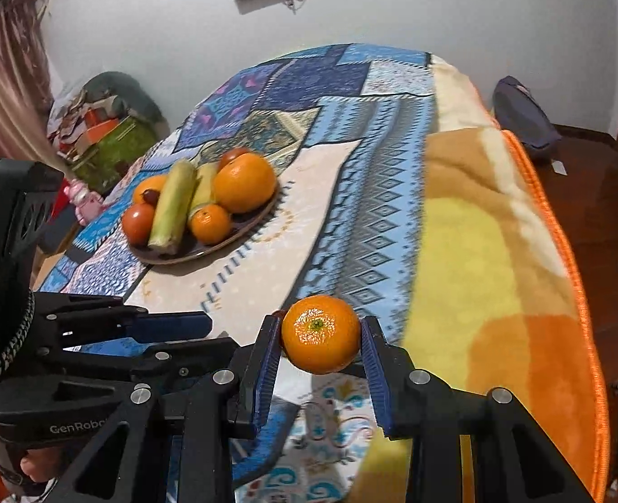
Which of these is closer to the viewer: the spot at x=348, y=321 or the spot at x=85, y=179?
the spot at x=348, y=321
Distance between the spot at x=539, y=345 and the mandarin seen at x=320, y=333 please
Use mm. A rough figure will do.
134 mm
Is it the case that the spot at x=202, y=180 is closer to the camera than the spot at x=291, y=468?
no
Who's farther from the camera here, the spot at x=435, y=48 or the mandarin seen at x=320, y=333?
the spot at x=435, y=48
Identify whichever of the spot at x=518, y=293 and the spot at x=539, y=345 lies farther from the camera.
the spot at x=518, y=293
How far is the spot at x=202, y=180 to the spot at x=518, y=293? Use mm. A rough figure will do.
324 mm
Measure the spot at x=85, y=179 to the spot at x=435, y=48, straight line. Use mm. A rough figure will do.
2097 mm
